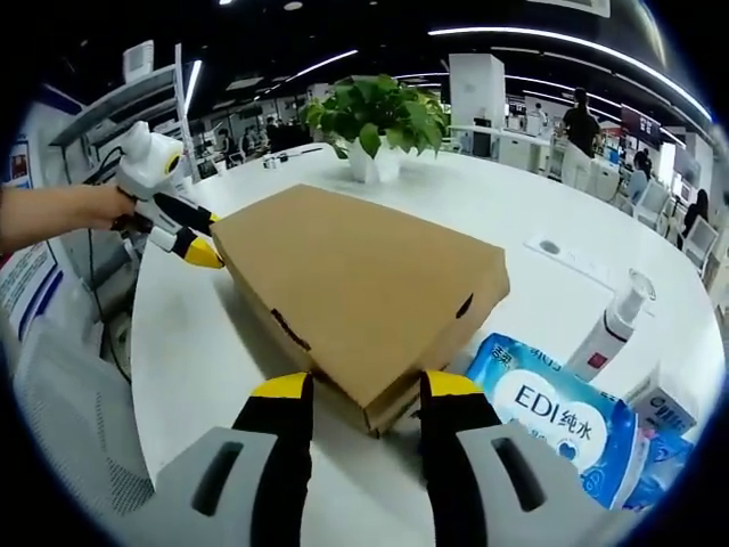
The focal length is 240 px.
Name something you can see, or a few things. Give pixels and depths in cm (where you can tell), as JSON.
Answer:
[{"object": "white pot", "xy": [374, 165], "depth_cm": 56.7}, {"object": "pump bottle", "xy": [609, 325]}]

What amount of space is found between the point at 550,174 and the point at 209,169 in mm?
5943

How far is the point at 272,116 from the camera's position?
16.587 feet

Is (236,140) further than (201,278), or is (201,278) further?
(236,140)

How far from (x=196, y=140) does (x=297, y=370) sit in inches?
253.08

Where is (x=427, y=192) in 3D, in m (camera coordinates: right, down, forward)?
(0.144, -0.179, 0.525)

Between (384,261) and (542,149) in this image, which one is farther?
(542,149)

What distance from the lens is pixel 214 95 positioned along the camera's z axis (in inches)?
157.14

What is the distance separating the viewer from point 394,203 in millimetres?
479

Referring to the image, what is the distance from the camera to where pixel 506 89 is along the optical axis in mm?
3814

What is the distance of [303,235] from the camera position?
0.205 metres

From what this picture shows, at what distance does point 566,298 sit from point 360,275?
0.273 meters

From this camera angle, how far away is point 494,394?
0.126 m

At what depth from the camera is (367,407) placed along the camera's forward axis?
0.289ft

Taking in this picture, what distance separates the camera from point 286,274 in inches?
6.42

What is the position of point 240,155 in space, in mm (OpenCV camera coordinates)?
(-2705, -2468, 4282)

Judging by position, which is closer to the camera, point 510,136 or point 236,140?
point 510,136
